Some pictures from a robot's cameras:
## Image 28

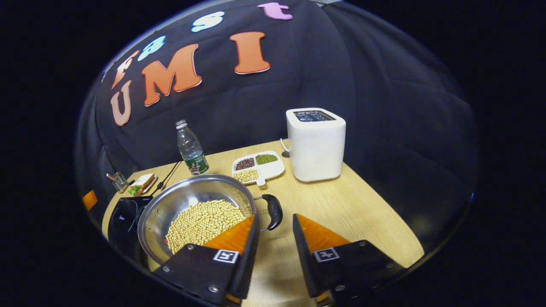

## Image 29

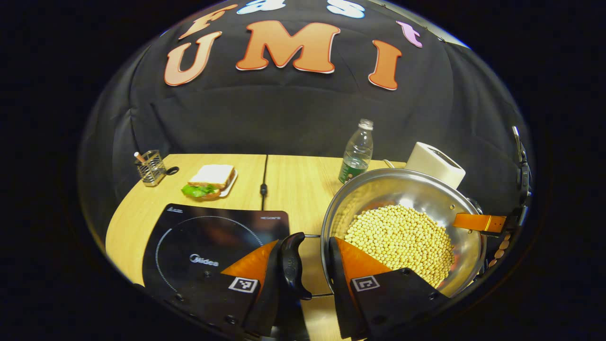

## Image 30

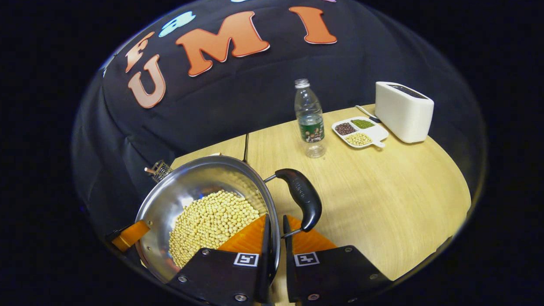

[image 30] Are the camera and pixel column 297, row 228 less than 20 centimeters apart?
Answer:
Yes
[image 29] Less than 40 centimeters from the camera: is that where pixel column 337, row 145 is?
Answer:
No
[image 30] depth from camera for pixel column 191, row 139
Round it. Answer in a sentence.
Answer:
Judging by eye, pixel column 191, row 139 is 62 centimeters from the camera.
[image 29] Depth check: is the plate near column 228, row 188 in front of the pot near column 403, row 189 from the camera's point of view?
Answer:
No
